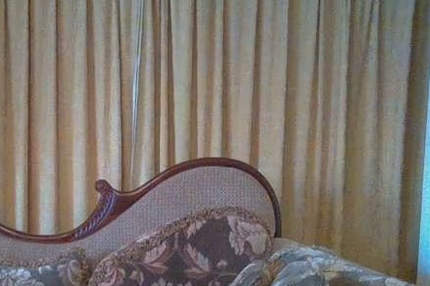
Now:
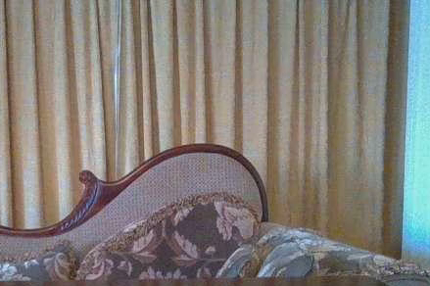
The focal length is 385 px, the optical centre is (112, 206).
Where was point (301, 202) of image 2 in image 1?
[315, 218]
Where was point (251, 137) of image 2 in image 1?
[266, 152]
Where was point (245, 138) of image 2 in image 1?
[260, 153]
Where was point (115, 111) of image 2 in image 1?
[132, 121]
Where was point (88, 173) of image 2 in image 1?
[104, 183]
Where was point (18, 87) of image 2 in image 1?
[38, 95]
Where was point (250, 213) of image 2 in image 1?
[263, 228]
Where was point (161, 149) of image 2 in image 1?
[176, 161]
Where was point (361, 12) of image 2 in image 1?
[383, 30]
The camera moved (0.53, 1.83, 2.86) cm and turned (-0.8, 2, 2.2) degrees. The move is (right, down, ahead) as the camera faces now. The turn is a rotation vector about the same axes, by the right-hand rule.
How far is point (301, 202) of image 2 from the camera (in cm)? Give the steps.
In image 1: (315, 218)
Lens distortion: small
Corrected for the turn = (315, 218) rotated by (0.8, -2, -2.2) degrees = (298, 205)
Disparity in x = 298 - 301 = -3 px, too small to triangulate
Depth by eye: about 226.8 cm
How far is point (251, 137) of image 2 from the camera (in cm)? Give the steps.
In image 1: (266, 152)
Lens distortion: small
Corrected for the turn = (266, 152) rotated by (0.8, -2, -2.2) degrees = (249, 142)
Disparity in y = 142 - 137 = 5 px, too small to triangulate
Depth by eye: about 222.5 cm
